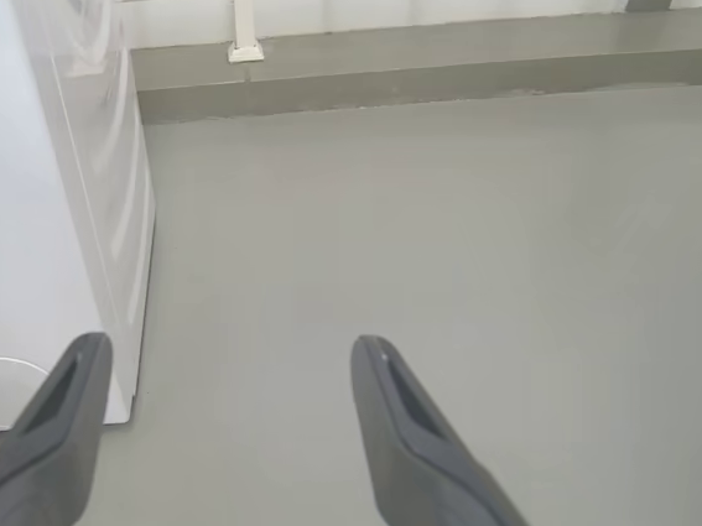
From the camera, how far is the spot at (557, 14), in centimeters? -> 132.2 cm
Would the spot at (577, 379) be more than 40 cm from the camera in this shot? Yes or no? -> yes
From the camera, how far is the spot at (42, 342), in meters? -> 0.472 m
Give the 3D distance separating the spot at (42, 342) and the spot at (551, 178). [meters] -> 0.730 m
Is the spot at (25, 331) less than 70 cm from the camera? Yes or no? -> yes
